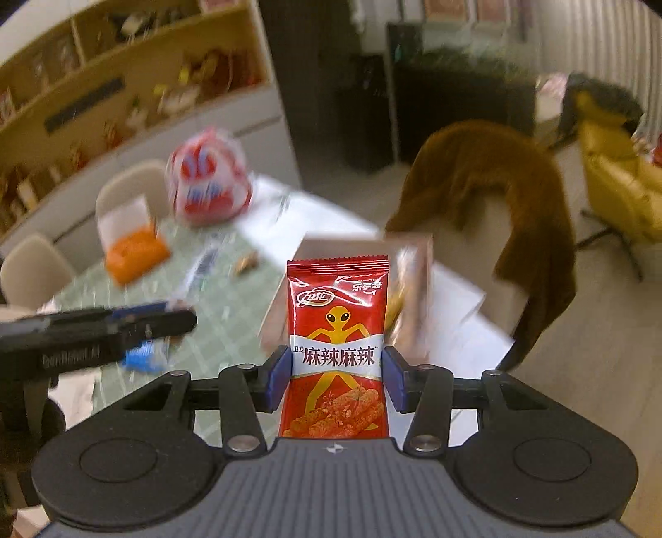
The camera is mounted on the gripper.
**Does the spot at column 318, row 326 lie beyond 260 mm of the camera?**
No

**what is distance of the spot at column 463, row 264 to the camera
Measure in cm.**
~78.8 cm

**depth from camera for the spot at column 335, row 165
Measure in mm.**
~2742 mm

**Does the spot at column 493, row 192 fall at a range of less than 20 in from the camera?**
No

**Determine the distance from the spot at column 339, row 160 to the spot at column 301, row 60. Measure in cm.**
~122.2 cm

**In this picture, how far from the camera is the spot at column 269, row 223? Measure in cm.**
~65.8 cm

